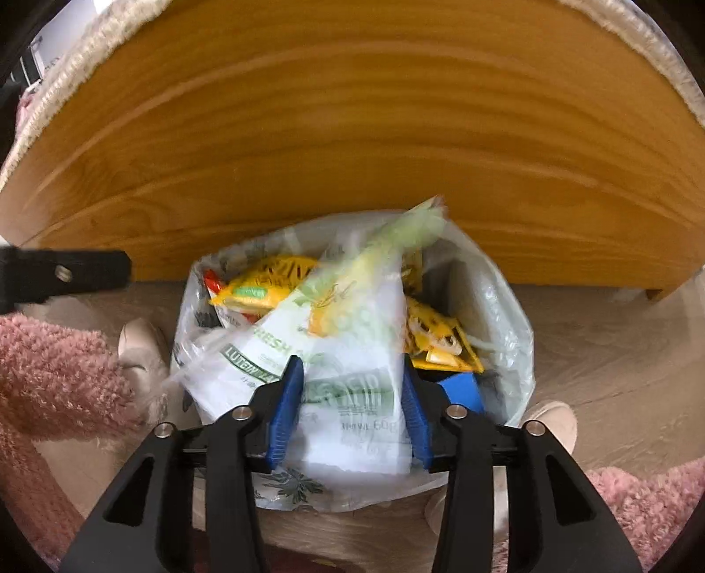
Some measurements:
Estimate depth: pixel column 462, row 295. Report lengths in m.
0.212 meters
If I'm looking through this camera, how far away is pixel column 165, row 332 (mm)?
427 millimeters
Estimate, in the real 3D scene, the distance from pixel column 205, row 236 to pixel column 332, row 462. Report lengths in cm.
27.6 centimeters
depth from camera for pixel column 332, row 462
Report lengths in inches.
3.9 inches
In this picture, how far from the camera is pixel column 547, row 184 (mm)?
173 millimeters
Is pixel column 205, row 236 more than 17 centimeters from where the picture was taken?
Yes
